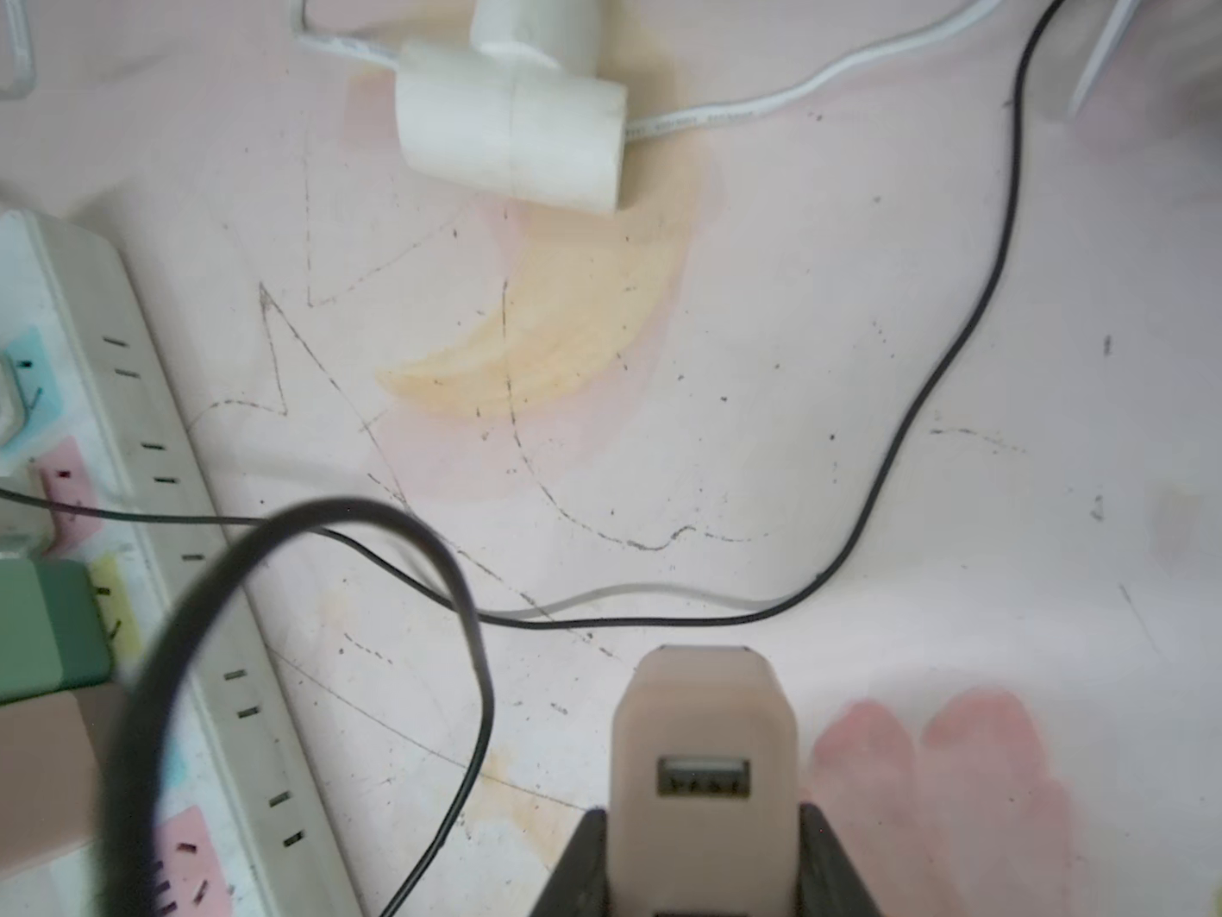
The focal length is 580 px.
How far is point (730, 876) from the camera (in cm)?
7.7
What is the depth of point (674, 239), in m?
0.194
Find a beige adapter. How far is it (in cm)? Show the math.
Position in the image: (705, 745)
Edge pixels: (607, 831), (797, 836)
Size in pixels = sqrt((797 - 607)^2 + (836 - 831)^2) = 190 px
Actual size ≈ 2.6 cm
Distance = focal length * actual size / size in pixels = 580 * 2.6 / 190 = 7.9 cm
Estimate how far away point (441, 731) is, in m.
0.198
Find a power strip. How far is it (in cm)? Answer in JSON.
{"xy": [33, 296], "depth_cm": 20.4}
